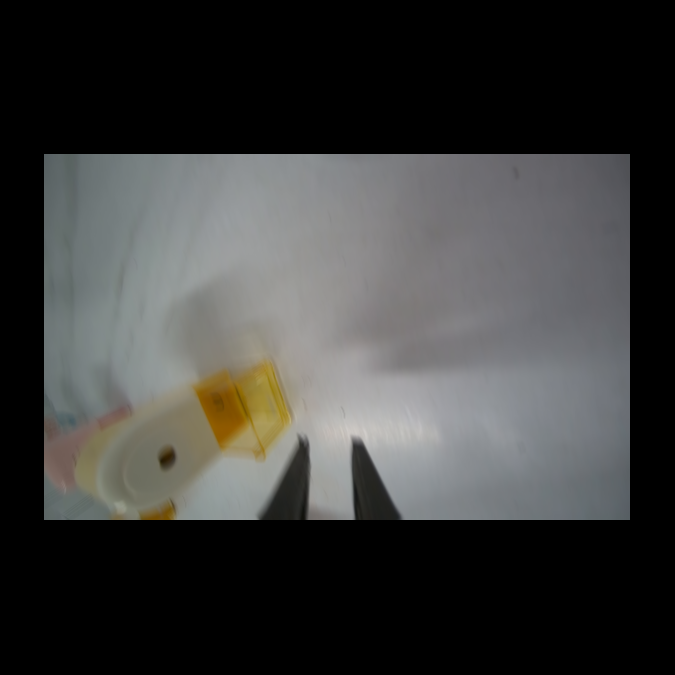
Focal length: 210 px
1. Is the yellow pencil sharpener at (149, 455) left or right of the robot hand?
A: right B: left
B: left
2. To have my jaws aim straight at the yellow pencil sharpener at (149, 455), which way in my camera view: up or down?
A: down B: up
A: down
